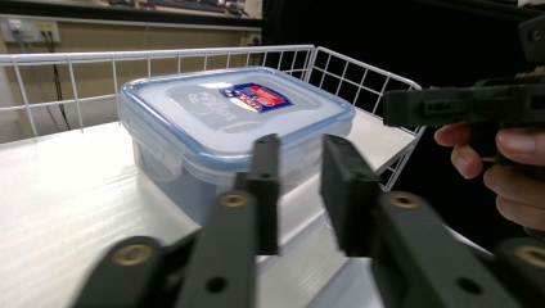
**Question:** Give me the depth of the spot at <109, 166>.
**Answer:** Depth: 7.0 inches.

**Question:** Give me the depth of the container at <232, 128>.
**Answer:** Depth: 5.9 inches.

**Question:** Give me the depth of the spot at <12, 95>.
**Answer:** Depth: 45.3 inches.

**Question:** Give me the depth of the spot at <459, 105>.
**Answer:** Depth: 6.3 inches.

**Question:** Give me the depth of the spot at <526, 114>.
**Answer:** Depth: 5.8 inches.

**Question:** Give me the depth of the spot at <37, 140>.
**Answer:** Depth: 7.1 inches.

